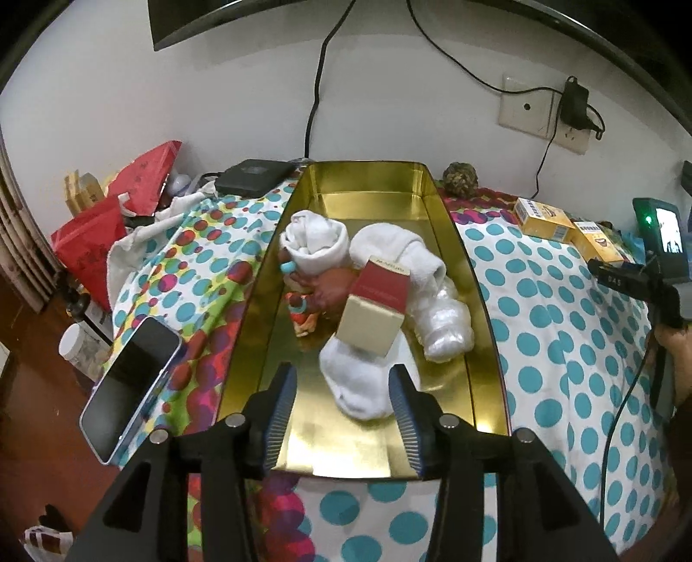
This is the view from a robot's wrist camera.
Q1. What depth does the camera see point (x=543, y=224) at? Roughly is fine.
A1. approximately 262 millimeters

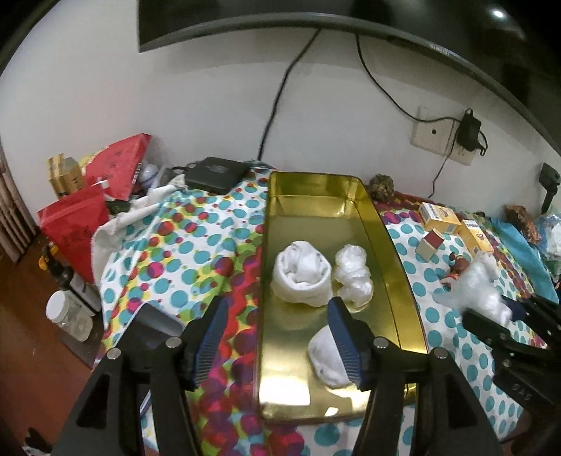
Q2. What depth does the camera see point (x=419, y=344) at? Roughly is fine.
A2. approximately 154 millimeters

